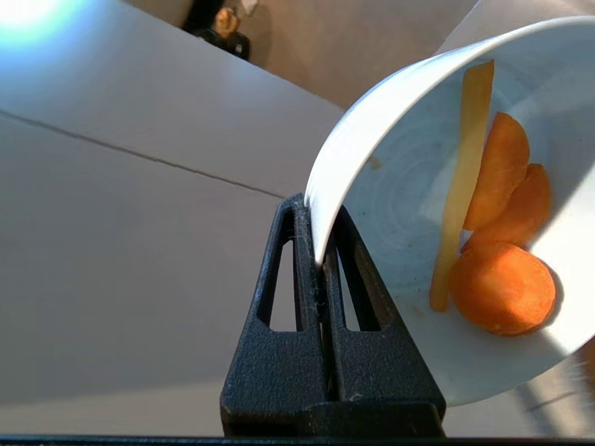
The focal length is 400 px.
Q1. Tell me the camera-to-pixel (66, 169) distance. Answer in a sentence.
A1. The depth is 314 mm.

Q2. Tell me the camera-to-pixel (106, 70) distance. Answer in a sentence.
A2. The depth is 437 mm.

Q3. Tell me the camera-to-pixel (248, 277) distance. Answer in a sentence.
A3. The depth is 370 mm.

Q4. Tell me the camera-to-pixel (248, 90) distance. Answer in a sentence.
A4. The depth is 651 mm.

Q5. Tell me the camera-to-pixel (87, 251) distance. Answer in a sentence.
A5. The depth is 278 mm.

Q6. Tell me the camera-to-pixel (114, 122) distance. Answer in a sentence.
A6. The depth is 389 mm.

